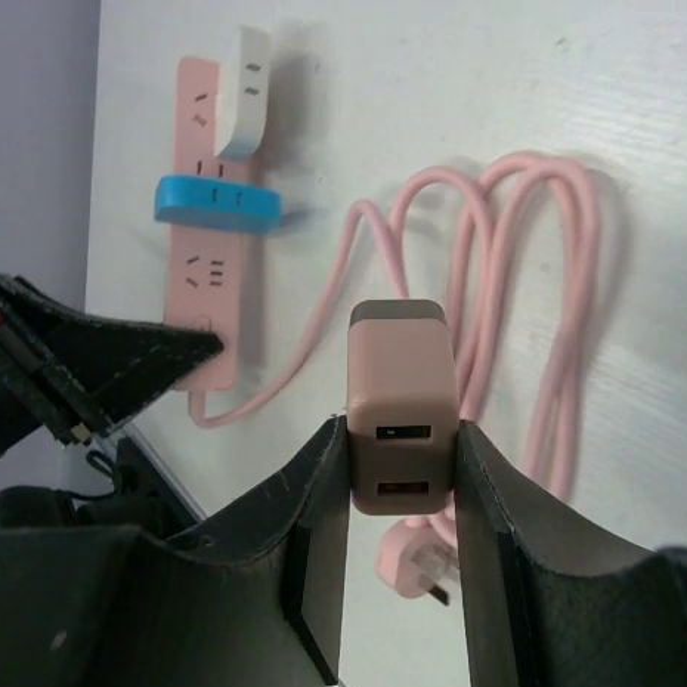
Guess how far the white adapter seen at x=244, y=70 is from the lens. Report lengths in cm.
31.9 centimetres
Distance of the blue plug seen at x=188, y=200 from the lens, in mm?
306 millimetres
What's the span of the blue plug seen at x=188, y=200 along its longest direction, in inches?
2.6 inches
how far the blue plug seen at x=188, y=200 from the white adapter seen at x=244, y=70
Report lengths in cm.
8.1 centimetres
